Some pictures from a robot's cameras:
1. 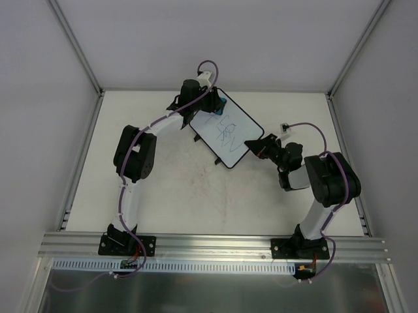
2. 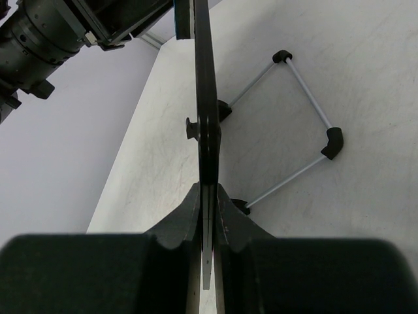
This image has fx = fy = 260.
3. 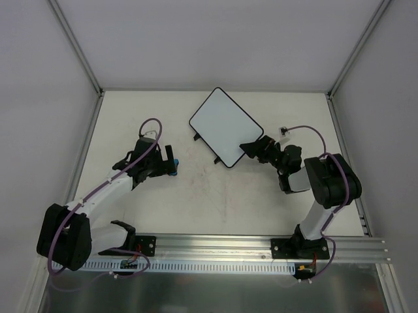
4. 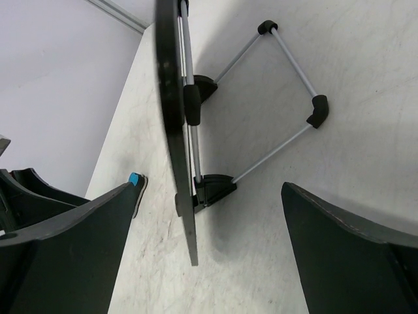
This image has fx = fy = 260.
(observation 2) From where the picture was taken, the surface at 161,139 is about 519 mm away.
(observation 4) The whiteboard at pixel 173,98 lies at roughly 60 mm from the camera.
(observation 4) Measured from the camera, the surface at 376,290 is 66 mm away.
